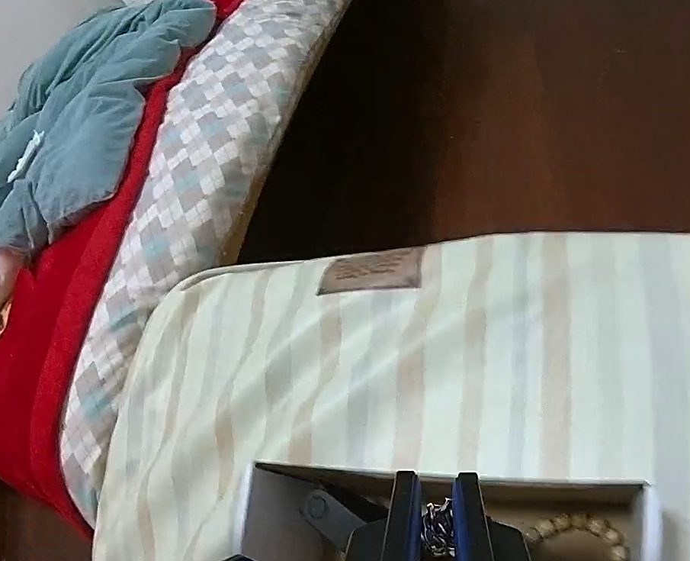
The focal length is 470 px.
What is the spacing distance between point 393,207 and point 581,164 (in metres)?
0.397

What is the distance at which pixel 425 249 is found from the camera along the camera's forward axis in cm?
30.7

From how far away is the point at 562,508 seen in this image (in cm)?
17.9

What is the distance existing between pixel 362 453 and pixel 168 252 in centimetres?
33.3

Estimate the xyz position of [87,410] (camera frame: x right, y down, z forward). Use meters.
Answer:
(-0.254, 0.109, 0.393)

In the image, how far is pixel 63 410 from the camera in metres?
0.392

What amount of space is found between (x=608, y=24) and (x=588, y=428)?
128.1 centimetres

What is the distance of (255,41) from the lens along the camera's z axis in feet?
2.229

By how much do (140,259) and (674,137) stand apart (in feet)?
3.106

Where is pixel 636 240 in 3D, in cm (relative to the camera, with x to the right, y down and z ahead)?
(16.4, -2.9, 23.3)

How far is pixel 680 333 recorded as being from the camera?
0.195m

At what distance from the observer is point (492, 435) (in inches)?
8.77

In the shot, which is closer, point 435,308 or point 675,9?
point 435,308

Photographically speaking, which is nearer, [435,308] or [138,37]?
[435,308]

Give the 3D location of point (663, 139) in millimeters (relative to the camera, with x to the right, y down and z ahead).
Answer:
(612, -317, 759)

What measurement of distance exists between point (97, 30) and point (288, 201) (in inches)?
25.70

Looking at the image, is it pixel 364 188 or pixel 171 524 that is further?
pixel 364 188

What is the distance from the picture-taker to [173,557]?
28.2 centimetres

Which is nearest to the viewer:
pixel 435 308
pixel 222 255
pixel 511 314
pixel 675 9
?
pixel 511 314

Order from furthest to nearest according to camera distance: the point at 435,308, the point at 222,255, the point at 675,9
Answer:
the point at 675,9
the point at 222,255
the point at 435,308

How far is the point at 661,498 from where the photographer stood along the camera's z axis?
0.162m

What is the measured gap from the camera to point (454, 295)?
0.898 ft
